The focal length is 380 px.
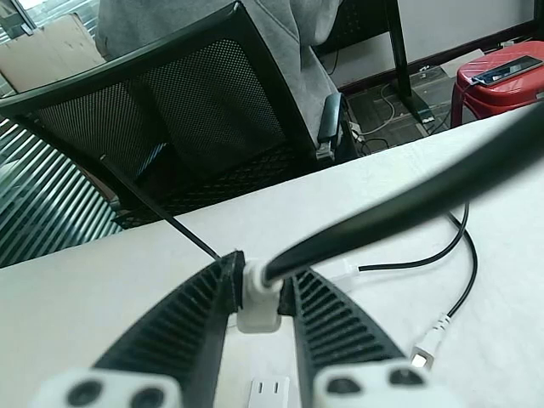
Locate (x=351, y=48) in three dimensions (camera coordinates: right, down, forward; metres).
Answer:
(0.323, -0.581, 1.494)

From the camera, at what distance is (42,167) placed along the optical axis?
3.681 feet

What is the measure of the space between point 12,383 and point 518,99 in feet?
3.35

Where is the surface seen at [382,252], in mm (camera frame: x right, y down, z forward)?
(102, 48, 343)

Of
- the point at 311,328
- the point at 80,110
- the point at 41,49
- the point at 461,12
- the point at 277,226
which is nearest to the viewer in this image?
the point at 311,328

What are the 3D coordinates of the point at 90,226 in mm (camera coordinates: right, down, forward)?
(-554, 87, 1213)

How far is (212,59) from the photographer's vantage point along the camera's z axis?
515mm

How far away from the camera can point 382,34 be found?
145.6 centimetres

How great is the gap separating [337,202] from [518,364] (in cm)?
21.4

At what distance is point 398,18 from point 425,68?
0.966 ft

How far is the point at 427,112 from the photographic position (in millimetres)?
1352

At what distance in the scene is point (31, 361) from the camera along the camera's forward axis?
0.42 meters

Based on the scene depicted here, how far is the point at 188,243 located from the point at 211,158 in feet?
0.84

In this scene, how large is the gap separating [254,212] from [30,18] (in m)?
1.36

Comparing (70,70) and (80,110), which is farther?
(70,70)

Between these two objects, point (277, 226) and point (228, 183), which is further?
point (228, 183)

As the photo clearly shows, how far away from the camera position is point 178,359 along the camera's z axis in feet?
0.28

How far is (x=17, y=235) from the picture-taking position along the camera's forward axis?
101.3 centimetres

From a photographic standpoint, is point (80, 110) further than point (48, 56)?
No

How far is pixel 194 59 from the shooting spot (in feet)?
1.69

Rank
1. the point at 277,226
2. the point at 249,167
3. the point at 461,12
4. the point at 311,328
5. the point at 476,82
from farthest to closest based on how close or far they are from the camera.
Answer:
the point at 461,12 → the point at 476,82 → the point at 249,167 → the point at 277,226 → the point at 311,328

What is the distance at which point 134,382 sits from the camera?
2.89 inches

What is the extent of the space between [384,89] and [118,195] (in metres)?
1.19
